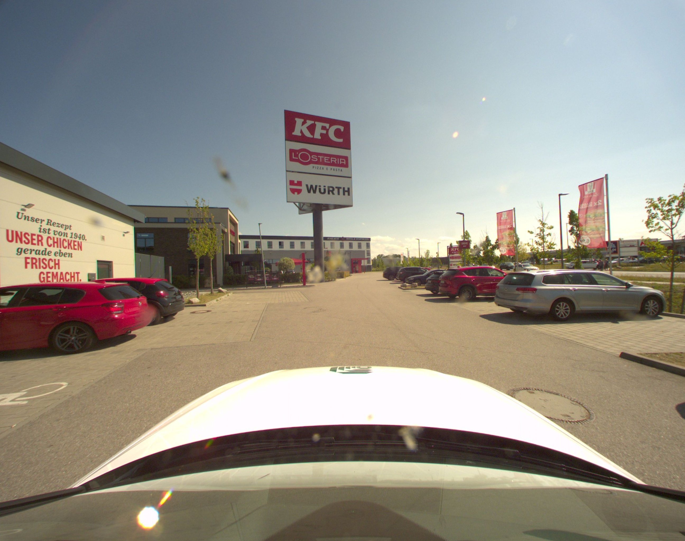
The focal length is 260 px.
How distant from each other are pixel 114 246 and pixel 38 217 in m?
4.95

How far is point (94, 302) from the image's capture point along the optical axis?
5.36m

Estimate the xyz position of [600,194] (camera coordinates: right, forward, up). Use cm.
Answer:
(1468, 1486, 428)

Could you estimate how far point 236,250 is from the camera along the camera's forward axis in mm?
39218

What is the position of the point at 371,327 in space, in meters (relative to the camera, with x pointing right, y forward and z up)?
(0.65, 6.94, -1.57)

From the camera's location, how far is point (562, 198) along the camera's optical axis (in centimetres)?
2143

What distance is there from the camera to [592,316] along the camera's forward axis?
7.73 meters

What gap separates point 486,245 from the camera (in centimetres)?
2543

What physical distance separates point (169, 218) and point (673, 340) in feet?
126

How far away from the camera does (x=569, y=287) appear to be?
7.27 m

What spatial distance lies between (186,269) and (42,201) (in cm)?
1801

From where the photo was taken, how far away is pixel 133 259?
17175 millimetres

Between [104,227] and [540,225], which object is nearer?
[104,227]

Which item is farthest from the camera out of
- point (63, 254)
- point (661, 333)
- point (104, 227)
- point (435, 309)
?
point (104, 227)

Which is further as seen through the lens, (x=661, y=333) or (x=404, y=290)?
(x=404, y=290)

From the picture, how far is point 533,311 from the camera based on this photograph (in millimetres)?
7334

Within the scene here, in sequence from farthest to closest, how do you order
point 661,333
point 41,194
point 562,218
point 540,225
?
point 562,218
point 540,225
point 41,194
point 661,333

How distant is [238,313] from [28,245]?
873 cm

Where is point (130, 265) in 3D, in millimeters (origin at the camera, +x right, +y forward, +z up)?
(-14209, 16805, 258)

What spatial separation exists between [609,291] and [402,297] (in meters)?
7.99

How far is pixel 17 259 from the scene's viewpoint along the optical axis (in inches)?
376

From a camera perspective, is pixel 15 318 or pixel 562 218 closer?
pixel 15 318

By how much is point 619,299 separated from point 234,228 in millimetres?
41082
